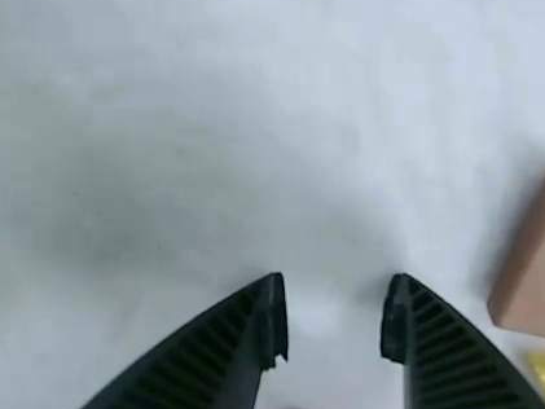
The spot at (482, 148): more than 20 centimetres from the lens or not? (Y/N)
N
